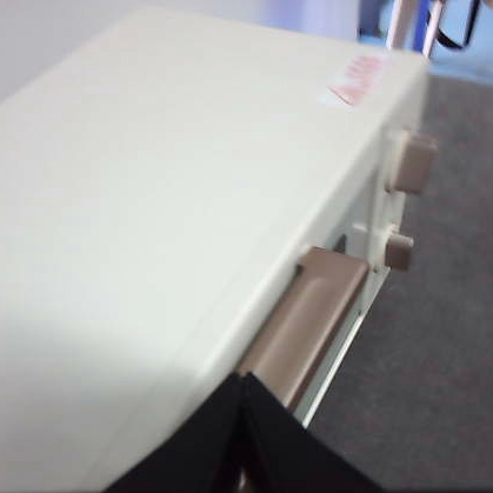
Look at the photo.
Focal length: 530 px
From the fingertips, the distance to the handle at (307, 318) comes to 8.5cm.
